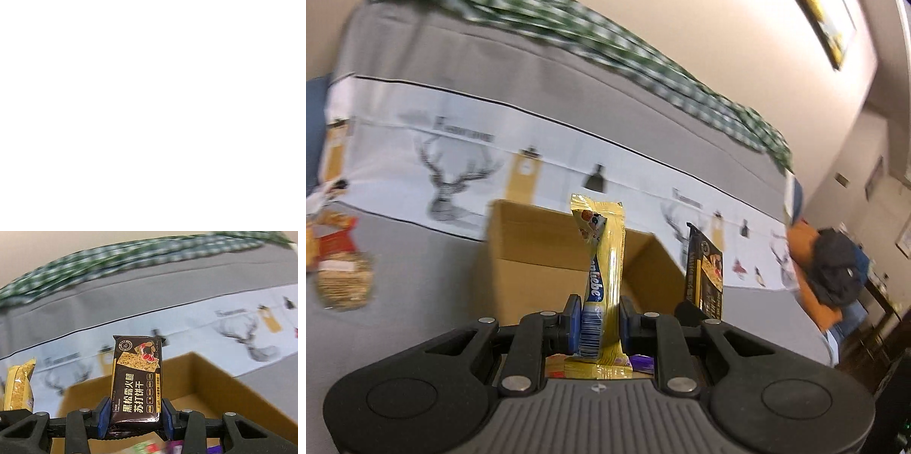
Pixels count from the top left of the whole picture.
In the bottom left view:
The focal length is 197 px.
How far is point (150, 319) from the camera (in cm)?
64.0
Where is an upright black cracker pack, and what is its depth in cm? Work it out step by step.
Position in the image: (137, 379)
Edges: (112, 382), (161, 384)
Size in pixels = √((161 − 112)² + (384 − 382)²) = 49 px
True size ≈ 3.6 cm
Distance from the camera = focal length × true size ÷ size in pixels = 197 × 3.6 ÷ 49 = 14.5 cm
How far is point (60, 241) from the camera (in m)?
0.711
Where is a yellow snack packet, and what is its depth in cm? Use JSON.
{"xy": [18, 387], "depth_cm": 14.8}
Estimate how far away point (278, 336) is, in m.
0.576
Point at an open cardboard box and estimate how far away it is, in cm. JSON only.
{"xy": [230, 387], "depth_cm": 28.3}
